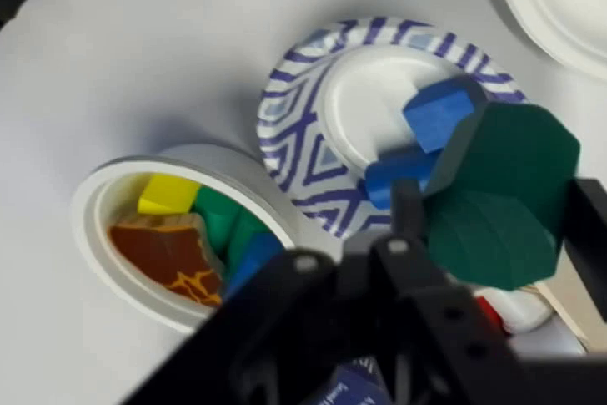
How about the clamped green block at (x=497, y=190), does it exceed 80 millimeters across?
(A) Yes
(B) No
B
real length of the clamped green block at (x=497, y=190)?
(A) 26 millimeters
(B) 54 millimeters
B
Could you estimate how far the plate at (x=353, y=72) is from the camera?
(A) 750 millimeters
(B) 1648 millimeters
(C) 3621 millimeters
(D) 341 millimeters
D
Camera-to-clamped green block at (x=497, y=190) range?
(A) 155 millimeters
(B) 281 millimeters
A
